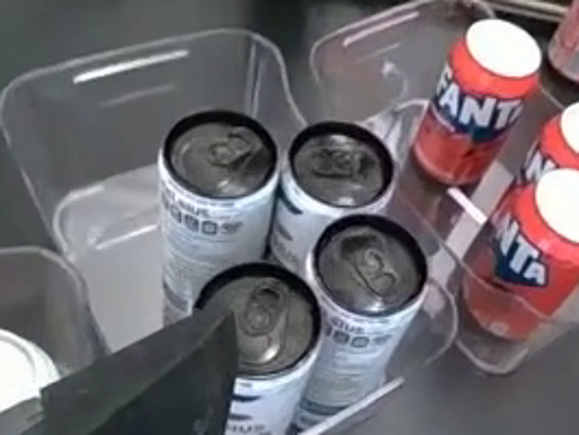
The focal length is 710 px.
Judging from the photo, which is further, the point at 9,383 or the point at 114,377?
the point at 9,383

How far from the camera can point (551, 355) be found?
49.2 cm

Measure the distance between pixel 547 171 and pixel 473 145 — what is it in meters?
0.076

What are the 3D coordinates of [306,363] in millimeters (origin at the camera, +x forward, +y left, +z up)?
(292, -8, -60)

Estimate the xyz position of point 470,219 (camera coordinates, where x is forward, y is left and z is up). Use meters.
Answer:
(0.544, -0.144, -0.002)

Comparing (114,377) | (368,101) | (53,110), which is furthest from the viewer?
(368,101)

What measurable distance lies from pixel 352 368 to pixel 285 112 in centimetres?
19.6

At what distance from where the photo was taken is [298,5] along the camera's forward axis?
659mm

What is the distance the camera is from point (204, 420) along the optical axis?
9.5 cm

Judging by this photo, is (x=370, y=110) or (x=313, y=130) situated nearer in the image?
(x=313, y=130)

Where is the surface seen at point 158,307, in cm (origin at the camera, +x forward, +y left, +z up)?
(47.9, 8.1, -5.8)

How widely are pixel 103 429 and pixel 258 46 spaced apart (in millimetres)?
418

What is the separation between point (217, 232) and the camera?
35.3cm

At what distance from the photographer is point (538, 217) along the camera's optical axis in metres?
0.398

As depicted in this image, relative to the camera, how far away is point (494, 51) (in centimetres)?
46.7

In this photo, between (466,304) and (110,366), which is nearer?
(110,366)

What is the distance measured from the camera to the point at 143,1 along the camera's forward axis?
2.082 feet

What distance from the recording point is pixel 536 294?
0.427 meters

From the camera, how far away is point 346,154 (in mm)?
359

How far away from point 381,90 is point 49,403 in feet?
1.690

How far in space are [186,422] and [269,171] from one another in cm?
25.9

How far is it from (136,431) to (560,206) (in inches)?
14.45

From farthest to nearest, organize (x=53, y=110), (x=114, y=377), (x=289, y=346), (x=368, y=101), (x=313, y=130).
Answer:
(x=368, y=101) → (x=53, y=110) → (x=313, y=130) → (x=289, y=346) → (x=114, y=377)
